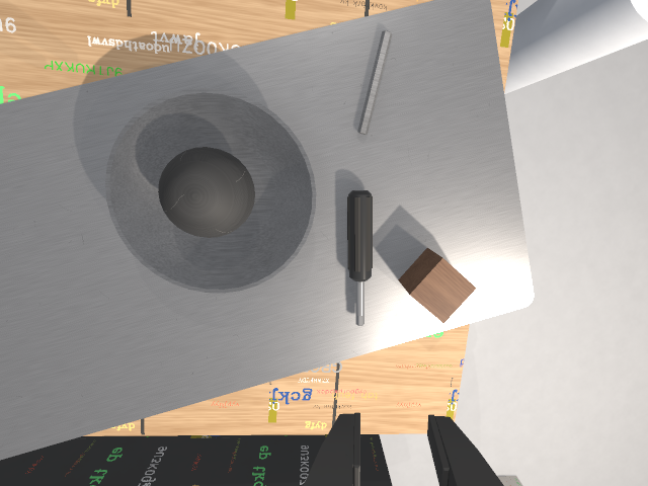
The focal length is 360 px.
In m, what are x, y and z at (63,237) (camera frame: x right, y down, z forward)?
(-0.215, -0.004, 0.319)

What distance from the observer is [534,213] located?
1255mm

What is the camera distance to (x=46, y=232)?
31.8cm

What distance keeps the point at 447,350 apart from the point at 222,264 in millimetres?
230

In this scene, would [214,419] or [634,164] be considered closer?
[214,419]

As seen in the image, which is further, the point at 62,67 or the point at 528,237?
the point at 528,237

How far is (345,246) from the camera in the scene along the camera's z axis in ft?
1.079

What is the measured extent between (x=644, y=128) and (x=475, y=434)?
1315 millimetres

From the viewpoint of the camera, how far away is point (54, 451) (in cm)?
69.5

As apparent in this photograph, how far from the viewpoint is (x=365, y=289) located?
338mm

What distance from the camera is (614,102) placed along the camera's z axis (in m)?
1.188

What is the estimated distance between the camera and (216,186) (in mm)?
248

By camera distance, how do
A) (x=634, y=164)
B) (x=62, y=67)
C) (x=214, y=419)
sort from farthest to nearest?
1. (x=634, y=164)
2. (x=214, y=419)
3. (x=62, y=67)

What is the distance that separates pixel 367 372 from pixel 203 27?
0.331 m

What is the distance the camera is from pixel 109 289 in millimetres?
329

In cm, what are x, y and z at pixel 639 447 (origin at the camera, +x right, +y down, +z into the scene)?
(136.9, 88.6, 147.6)

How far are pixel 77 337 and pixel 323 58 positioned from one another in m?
0.321
